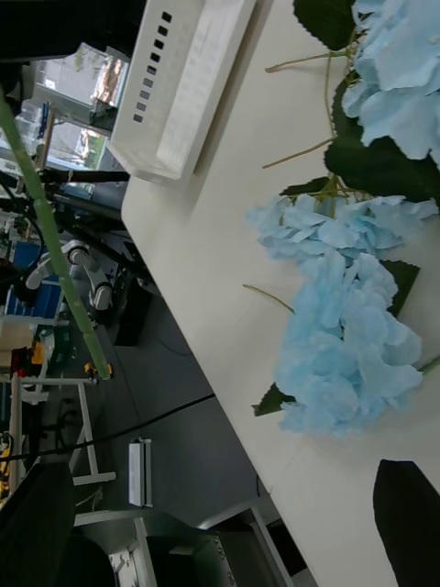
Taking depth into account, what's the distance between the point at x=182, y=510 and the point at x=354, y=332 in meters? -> The actual distance between the point at x=182, y=510 and the point at x=354, y=332 is close to 2.16 m.
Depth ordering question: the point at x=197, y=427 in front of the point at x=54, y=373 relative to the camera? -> Yes
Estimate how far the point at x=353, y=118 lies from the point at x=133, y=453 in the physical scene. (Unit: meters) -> As the crow flies, the point at x=133, y=453 to the point at x=353, y=118 is 2.55 m.
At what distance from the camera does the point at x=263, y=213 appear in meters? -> The range from the camera to the point at x=263, y=213 is 0.37 m.
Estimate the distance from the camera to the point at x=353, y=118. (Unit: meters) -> The camera sees the point at x=353, y=118 at a depth of 0.33 m.
